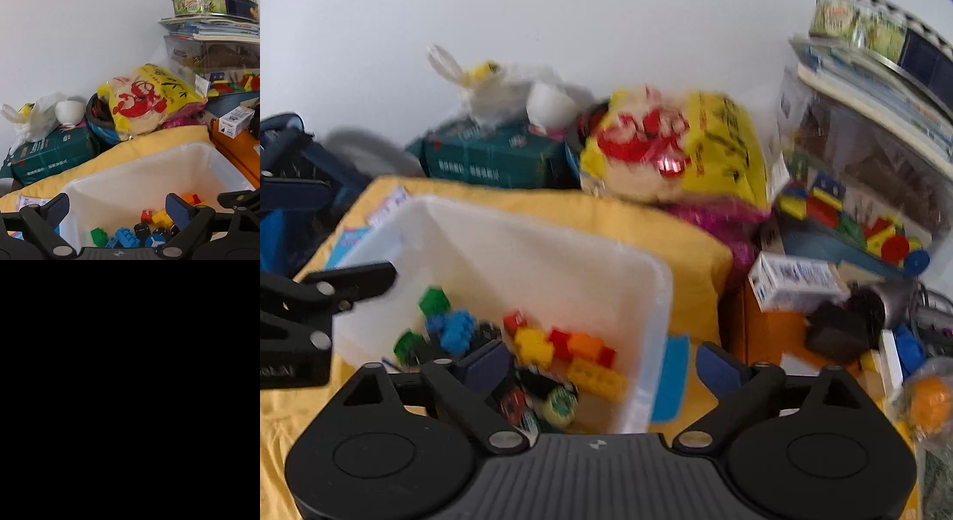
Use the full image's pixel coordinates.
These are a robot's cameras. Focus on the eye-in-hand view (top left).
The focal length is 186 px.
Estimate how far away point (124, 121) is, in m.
0.429
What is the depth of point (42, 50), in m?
0.485
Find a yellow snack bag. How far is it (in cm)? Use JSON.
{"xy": [149, 102], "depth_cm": 42.0}
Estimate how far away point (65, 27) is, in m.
0.461
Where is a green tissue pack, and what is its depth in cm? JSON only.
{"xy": [52, 156], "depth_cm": 49.4}
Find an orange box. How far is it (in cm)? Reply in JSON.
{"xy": [241, 151], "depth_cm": 34.8}
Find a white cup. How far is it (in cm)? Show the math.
Location: (70, 113)
Edge pixels: (55, 113), (84, 113)
Apparent size = 84 − 55 = 29 px
Physical size ≈ 8.7 cm
Distance from the camera = focal length × physical size ÷ apparent size = 186 × 8.7 ÷ 29 = 55.8 cm
